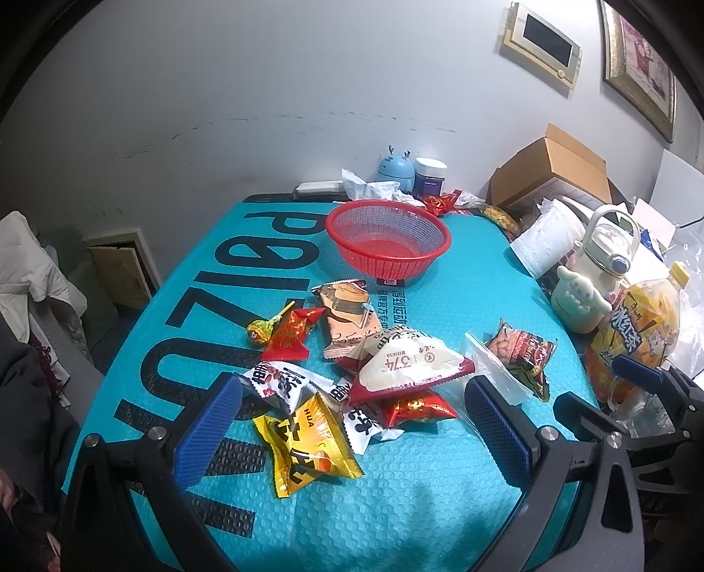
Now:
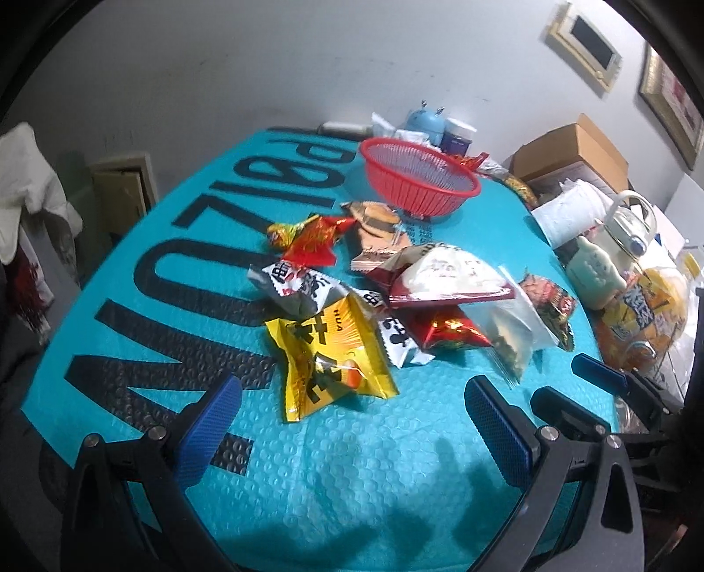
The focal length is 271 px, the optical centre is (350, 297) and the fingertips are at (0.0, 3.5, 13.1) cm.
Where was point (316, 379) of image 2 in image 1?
[295, 468]
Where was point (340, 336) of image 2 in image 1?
[312, 431]
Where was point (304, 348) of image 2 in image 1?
[283, 444]
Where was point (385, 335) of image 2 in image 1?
[350, 427]
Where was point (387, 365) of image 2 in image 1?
[352, 453]
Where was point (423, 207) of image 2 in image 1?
[394, 275]
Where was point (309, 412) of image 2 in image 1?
[295, 489]
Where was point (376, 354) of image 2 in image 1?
[343, 443]
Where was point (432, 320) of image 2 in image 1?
[395, 403]
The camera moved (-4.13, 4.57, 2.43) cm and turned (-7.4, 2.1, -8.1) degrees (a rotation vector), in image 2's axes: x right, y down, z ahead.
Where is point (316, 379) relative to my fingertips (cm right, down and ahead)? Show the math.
Match in image 1: (295, 468)
Lens distortion: too large to triangulate
Depth by eye: about 15.0 cm
Right of the camera: about -1.9 cm
Down from the camera: about 4.7 cm
From the fingertips = (right, down, depth) - fingertips = (-1.9, 4.7, 15.0) - (0.0, 3.5, 13.1) = (-1.9, 1.2, 1.9) cm
Between the fingers? no
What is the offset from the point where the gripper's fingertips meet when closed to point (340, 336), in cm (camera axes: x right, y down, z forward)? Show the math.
Match in image 1: (312, 431)
Lens distortion: too large to triangulate
Depth by eye: about 16.7 cm
Right of the camera = (x - centre x) * depth / focal length = (340 - 350) * 16.7 / 271 = -0.6 cm
Down from the camera = (y - centre y) * depth / focal length = (336 - 297) * 16.7 / 271 = 2.4 cm
From the fingertips = (right, down, depth) - fingertips = (-0.6, 2.4, 16.7) - (0.0, 3.5, 13.1) = (-0.6, -1.1, 3.6) cm
Between the fingers? no
